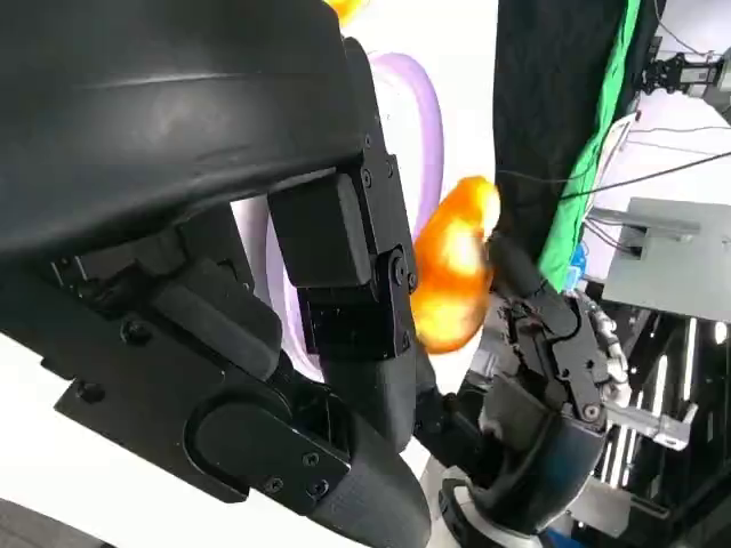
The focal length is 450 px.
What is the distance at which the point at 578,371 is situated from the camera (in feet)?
0.660

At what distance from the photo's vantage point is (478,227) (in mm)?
217

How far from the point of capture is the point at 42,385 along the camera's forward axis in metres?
0.162

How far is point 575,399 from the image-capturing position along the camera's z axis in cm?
19.8

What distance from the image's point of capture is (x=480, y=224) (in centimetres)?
21.7

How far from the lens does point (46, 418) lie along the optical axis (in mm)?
167

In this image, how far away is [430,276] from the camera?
0.698ft

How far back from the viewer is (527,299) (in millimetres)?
207

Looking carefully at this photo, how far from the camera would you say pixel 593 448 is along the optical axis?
0.647 feet
